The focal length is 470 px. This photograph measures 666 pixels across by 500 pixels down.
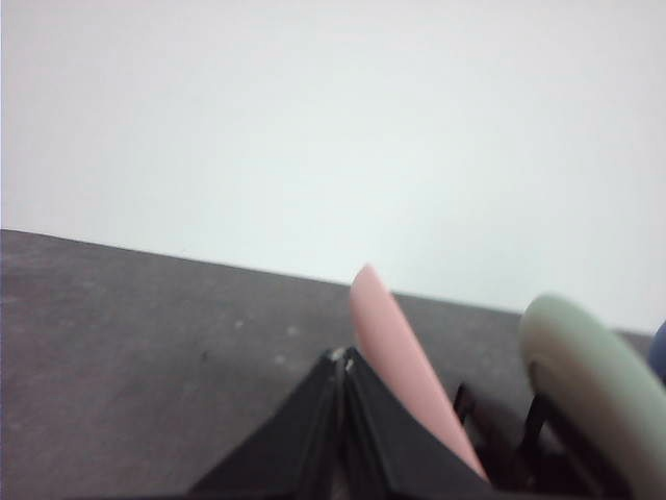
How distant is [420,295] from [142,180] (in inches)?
18.66

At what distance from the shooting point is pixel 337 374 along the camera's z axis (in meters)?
0.111

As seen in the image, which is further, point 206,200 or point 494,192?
point 494,192

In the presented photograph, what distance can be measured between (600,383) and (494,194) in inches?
19.99

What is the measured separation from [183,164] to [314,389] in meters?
0.646

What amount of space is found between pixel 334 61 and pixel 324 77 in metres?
0.025

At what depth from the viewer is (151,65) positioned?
0.638 metres

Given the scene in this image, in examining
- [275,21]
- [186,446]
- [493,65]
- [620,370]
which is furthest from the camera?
[493,65]

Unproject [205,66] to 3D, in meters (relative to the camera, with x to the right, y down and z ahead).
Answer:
(-0.184, -0.251, 0.646)

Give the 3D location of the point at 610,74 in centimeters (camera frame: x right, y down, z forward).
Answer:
(41.0, -26.8, 72.3)

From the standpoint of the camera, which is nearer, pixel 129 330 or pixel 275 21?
pixel 129 330

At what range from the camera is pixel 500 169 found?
0.749 metres

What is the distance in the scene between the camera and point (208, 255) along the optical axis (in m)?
0.734

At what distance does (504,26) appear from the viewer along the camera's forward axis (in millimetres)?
682

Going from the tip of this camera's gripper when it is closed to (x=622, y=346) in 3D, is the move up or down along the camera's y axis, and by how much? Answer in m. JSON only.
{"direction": "down", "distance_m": 0.031}

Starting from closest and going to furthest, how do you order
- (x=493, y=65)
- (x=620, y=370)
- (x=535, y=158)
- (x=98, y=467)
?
1. (x=620, y=370)
2. (x=98, y=467)
3. (x=493, y=65)
4. (x=535, y=158)

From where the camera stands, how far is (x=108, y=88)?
64.1cm

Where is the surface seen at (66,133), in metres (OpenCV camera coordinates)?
(-0.378, -0.161, 0.653)

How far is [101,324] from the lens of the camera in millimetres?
495

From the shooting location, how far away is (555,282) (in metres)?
0.829

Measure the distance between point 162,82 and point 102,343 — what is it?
1.211 ft

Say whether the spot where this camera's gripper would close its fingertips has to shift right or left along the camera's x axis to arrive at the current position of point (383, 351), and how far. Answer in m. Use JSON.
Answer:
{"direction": "right", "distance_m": 0.020}

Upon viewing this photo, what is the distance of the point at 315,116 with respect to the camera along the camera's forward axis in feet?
2.254

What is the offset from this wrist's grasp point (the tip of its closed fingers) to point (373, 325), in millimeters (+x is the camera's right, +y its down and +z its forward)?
(16, 11, 132)

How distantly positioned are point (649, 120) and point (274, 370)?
2.308ft

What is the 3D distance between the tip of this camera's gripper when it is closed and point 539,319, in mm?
272

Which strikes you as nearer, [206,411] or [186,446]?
[186,446]
